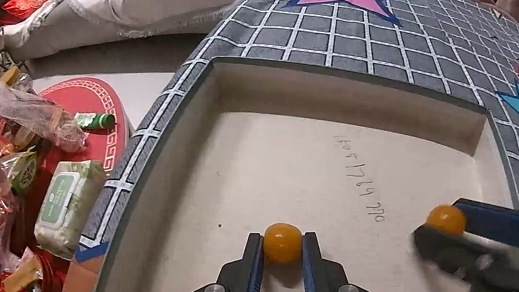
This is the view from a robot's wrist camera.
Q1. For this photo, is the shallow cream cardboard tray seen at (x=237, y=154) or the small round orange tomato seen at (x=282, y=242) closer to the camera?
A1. The small round orange tomato

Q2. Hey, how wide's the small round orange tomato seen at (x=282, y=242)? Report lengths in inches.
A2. 0.7 inches

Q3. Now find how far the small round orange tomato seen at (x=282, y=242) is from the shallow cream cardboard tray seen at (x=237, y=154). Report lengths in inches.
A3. 2.8 inches

